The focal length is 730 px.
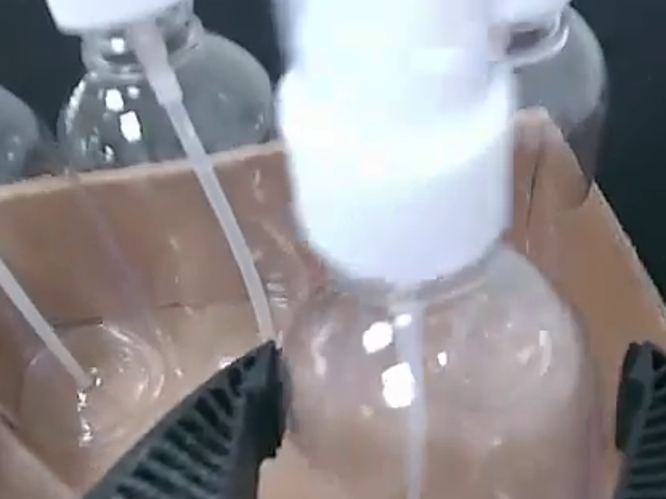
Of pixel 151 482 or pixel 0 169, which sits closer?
pixel 151 482

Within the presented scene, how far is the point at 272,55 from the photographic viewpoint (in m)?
0.266

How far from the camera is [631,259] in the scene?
0.489 feet

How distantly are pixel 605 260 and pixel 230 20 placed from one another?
0.571 feet

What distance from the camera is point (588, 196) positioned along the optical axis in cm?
16.0

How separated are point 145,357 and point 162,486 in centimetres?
10.8

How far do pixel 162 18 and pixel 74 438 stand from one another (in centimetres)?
11.9

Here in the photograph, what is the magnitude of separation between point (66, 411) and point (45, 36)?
0.545ft

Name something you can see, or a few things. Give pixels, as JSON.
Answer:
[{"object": "capped bottle", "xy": [426, 304]}]

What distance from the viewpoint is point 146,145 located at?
0.461 feet

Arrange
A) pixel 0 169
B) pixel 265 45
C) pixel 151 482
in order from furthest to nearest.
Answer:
pixel 265 45 > pixel 0 169 > pixel 151 482

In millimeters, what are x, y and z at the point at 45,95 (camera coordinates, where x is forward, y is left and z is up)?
(271, 103, 55)

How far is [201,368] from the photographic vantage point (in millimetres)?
202

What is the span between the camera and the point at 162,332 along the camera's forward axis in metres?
0.204

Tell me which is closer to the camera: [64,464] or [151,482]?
[151,482]

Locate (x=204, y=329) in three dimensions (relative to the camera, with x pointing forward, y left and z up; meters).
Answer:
(0.206, 0.036, -0.022)

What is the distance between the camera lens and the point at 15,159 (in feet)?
0.464

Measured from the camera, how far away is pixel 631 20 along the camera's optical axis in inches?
10.97
